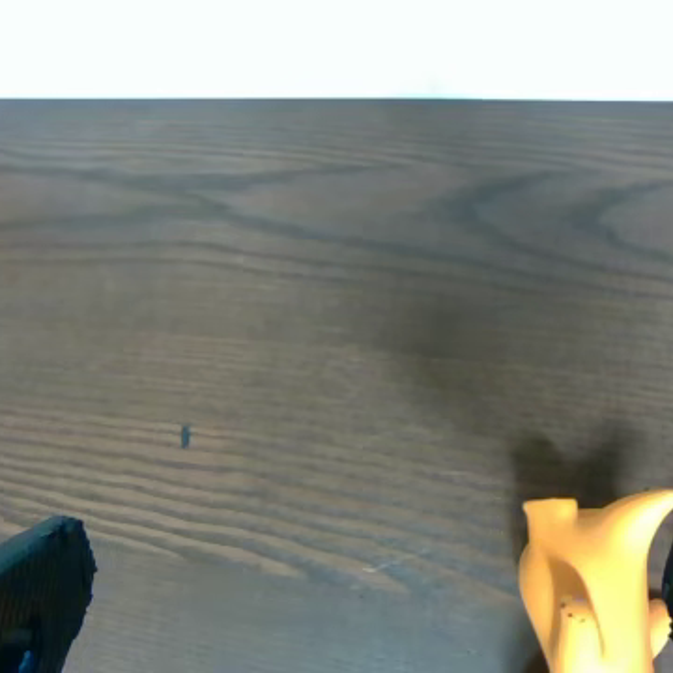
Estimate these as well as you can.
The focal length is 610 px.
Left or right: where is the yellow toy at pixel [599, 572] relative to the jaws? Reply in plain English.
Relative to my fingers, the yellow toy at pixel [599, 572] is on my right.

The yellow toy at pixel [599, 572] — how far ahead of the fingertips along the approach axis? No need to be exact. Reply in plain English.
Looking down the gripper's axis, the fingertips are behind the yellow toy at pixel [599, 572] by 13 cm.

